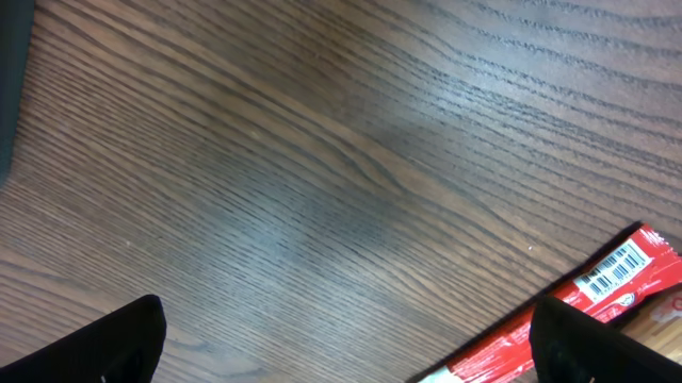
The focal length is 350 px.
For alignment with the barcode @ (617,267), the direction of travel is right.
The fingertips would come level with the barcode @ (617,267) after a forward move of 6.6 cm.
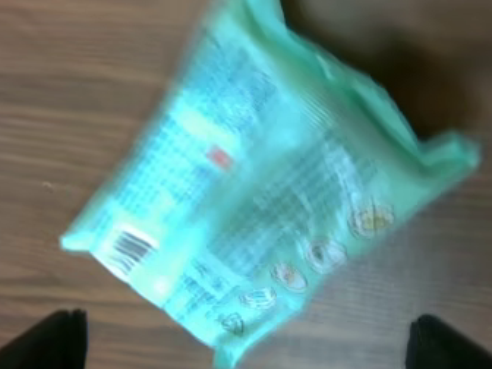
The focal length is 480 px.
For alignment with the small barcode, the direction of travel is left.
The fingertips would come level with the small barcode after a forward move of 5.6 cm.
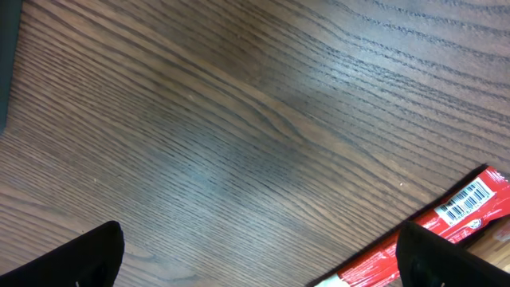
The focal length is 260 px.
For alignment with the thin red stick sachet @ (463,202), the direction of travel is right.
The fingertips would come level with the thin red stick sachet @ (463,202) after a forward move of 6.1 cm.
